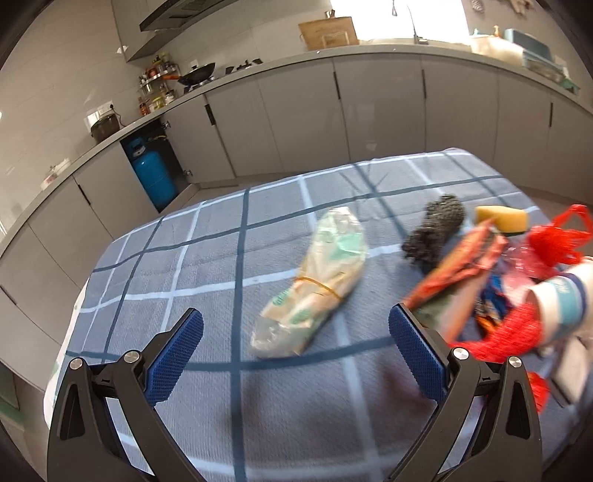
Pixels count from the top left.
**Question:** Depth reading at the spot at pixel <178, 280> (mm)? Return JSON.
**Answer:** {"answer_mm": 293}

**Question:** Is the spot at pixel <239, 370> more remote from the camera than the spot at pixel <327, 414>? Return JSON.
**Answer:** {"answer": true}

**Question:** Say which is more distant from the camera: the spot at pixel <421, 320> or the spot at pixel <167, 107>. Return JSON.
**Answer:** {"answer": "spot at pixel <167, 107>"}

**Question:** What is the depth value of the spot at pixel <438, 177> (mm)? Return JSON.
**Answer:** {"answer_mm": 324}

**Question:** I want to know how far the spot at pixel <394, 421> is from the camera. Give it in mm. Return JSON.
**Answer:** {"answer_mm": 121}

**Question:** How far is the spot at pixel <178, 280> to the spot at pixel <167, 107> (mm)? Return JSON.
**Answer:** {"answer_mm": 1573}

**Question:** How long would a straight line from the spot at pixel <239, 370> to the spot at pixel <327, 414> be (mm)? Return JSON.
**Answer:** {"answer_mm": 90}

